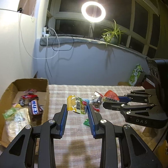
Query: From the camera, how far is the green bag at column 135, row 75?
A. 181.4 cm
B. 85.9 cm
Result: B. 85.9 cm
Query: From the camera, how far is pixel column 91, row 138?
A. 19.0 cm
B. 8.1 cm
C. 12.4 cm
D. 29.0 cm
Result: A. 19.0 cm
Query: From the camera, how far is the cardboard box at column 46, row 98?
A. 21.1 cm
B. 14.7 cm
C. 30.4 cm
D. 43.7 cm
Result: A. 21.1 cm
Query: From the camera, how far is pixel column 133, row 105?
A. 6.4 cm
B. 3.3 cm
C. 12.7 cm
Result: C. 12.7 cm
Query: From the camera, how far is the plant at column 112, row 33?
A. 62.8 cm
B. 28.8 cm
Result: A. 62.8 cm
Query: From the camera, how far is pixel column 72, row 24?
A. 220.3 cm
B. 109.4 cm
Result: B. 109.4 cm
